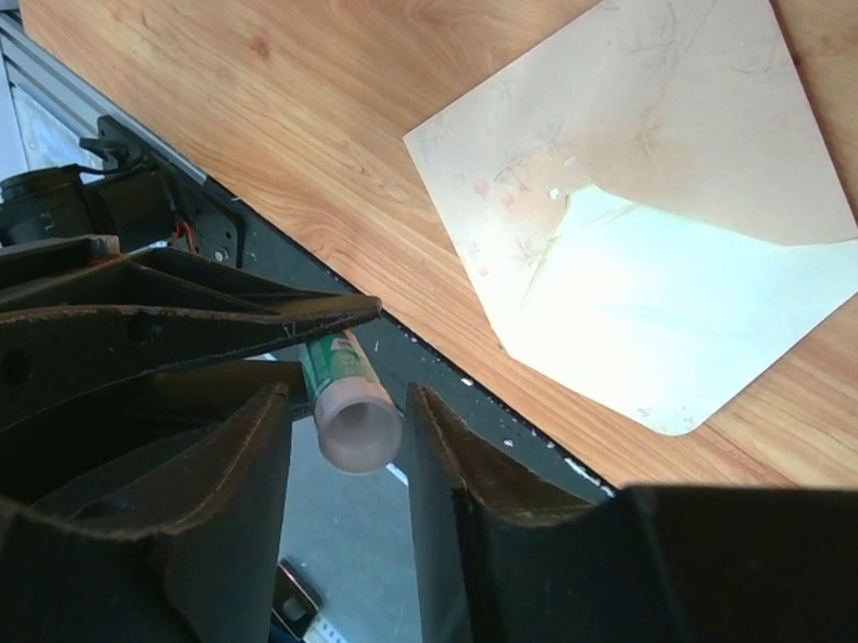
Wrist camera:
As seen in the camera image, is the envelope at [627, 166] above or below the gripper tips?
above
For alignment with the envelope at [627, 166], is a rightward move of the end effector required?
yes
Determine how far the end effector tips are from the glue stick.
1.8 centimeters
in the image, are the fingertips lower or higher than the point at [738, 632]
higher
